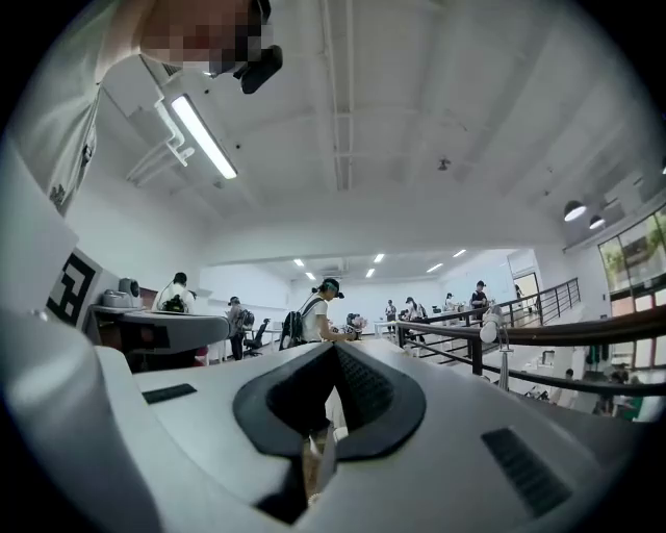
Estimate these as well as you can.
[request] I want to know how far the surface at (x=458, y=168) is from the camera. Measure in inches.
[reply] Estimated at 92.4 in.
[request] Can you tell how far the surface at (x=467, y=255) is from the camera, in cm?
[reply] Somewhere near 468.5 cm.
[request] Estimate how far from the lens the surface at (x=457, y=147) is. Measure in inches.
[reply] 75.5 in.
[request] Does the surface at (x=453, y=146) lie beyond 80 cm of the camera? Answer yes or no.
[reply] Yes
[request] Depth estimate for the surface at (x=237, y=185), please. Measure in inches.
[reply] I'd say 86.2 in.
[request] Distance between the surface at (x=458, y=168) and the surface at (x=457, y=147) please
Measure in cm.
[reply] Just about 55.4 cm.
